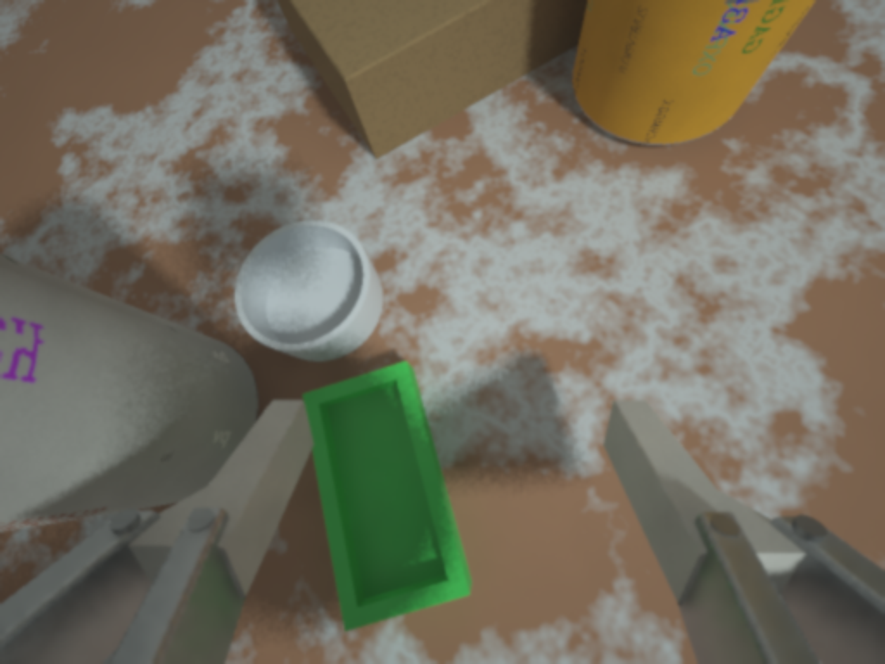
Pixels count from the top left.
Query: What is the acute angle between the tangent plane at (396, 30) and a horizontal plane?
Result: 0°.
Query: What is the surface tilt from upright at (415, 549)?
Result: 90°.
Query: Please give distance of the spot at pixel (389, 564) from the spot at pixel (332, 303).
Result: 10 cm.
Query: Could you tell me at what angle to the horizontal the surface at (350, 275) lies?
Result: 0°.
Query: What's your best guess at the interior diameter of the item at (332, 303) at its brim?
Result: 5 cm.
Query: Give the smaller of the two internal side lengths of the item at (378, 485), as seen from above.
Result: 3 cm.
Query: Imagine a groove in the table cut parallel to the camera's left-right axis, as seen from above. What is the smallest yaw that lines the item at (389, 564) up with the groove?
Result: 74°.
